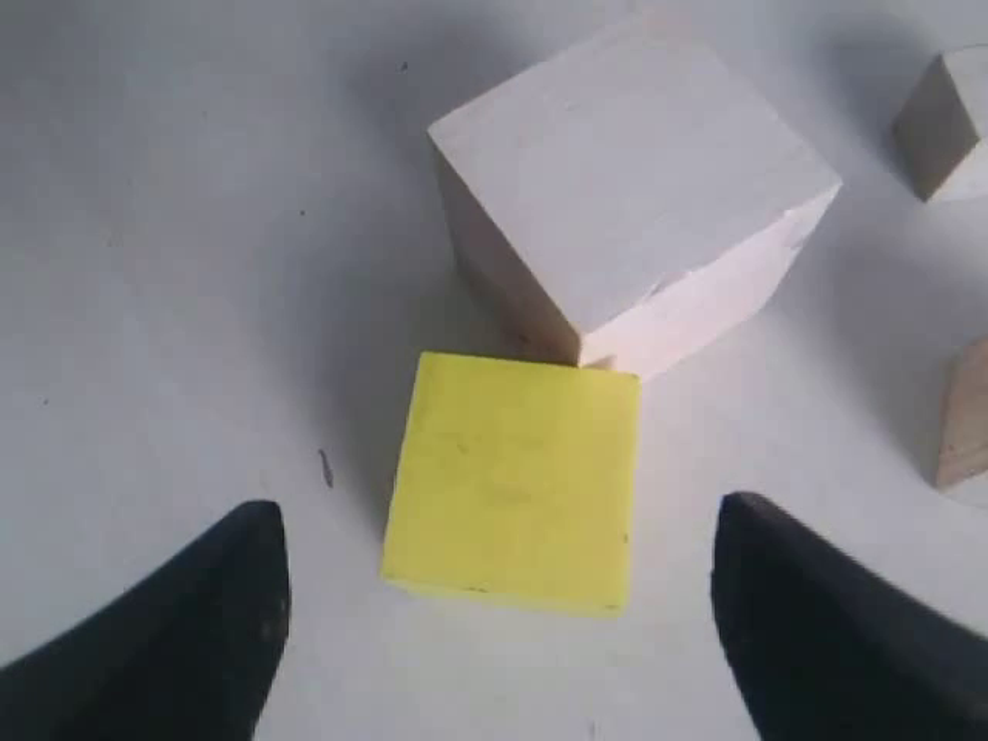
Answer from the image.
From the viewpoint of someone looking back toward the camera, is the large pale wooden cube near (x=633, y=201) right of the medium wooden cube near (x=942, y=124)?
[A] no
[B] yes
=> [B] yes
Which of the two gets the smaller horizontal pixel coordinate, the yellow cube near (x=513, y=500) or the medium wooden cube near (x=942, y=124)?
[A] the medium wooden cube
[B] the yellow cube
=> [B] the yellow cube
Compared with the large pale wooden cube near (x=633, y=201), does the yellow cube near (x=513, y=500) have more room between it and the photo's top edge?
[A] no
[B] yes
=> [B] yes
With pixel rows counted downward from the top edge, which has the larger row number, the large pale wooden cube near (x=633, y=201) or the yellow cube near (x=513, y=500)?
[A] the large pale wooden cube
[B] the yellow cube
=> [B] the yellow cube
